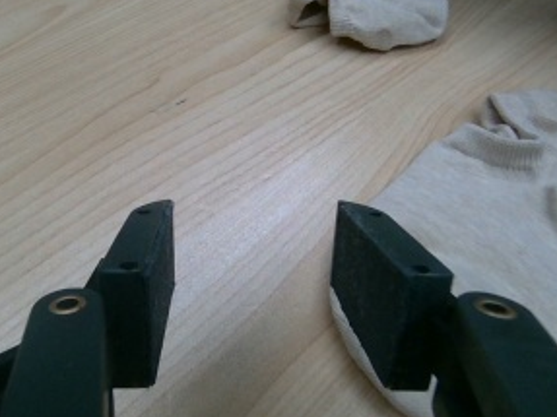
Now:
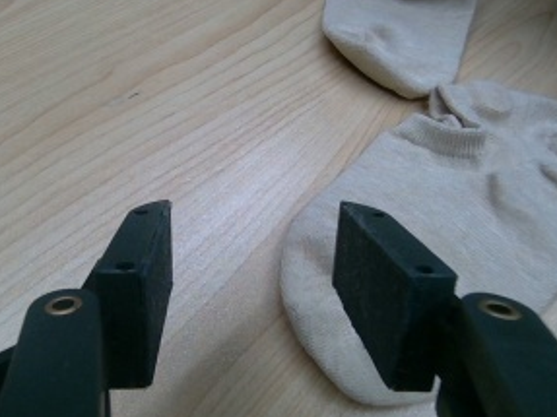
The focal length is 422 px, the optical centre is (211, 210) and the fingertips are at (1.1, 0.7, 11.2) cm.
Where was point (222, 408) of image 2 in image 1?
out of view
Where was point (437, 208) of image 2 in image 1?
[491, 221]
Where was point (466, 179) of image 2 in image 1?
[522, 192]
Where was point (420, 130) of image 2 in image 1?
[472, 141]
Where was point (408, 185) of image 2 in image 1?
[460, 197]
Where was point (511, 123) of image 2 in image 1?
out of view
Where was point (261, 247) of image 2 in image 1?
[308, 256]
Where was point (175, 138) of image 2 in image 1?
[221, 145]
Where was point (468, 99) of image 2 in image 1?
[524, 109]
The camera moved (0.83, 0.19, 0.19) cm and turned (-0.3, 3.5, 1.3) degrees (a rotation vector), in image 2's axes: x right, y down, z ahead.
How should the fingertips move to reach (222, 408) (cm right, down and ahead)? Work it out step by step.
Match in image 1: out of view, so can't triangulate
Depth ≈ 12.2 cm
Right of the camera = (x - centre x) * depth / focal length = (222 - 211) * 12.2 / 422 = 0.3 cm
Down from the camera = (y - centre y) * depth / focal length = (408 - 210) * 12.2 / 422 = 5.7 cm
From the fingertips = (right, down, depth) - fingertips = (0.3, 5.7, 12.2) - (1.1, 0.7, 11.2) = (-0.8, 5.0, 1.0) cm
Would closing now pinch that exact spot? no
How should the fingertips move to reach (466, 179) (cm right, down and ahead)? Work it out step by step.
Match in image 1: (522, 192)
Lens distortion: small
Corrected for the turn = (522, 192) rotated by (0.3, -3.5, -1.3) degrees = (483, 184)
Parallax in x = 483 - 466 = 17 px
Pixels from centre = 483 - 211 = 272 px
Depth = (focal length * move right - pixels from centre * move ahead) / parallax = (422 * 0.83 - 272 * 0.19) / 17 = (350.26 - 51.68) / 17 = 298.58 / 17 = 17.6 cm
Right of the camera = (x - centre x) * depth / focal length = (466 - 211) * 17.6 / 422 = 10.6 cm
Down from the camera = (y - centre y) * depth / focal length = (179 - 210) * 17.6 / 422 = -1.3 cm
From the fingertips = (right, down, depth) - fingertips = (10.6, -1.3, 17.6) - (1.1, 0.7, 11.2) = (9.5, -2.0, 6.4) cm
Would closing now pinch that exact spot? no
